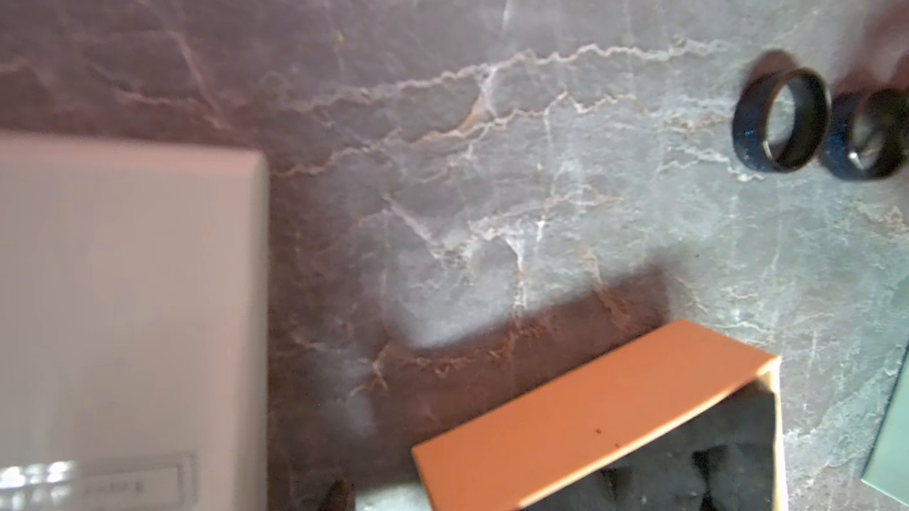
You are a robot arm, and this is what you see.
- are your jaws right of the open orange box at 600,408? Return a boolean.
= False
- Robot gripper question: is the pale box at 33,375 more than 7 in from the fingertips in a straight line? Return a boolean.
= False
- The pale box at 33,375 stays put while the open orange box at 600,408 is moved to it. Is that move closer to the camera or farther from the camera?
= closer
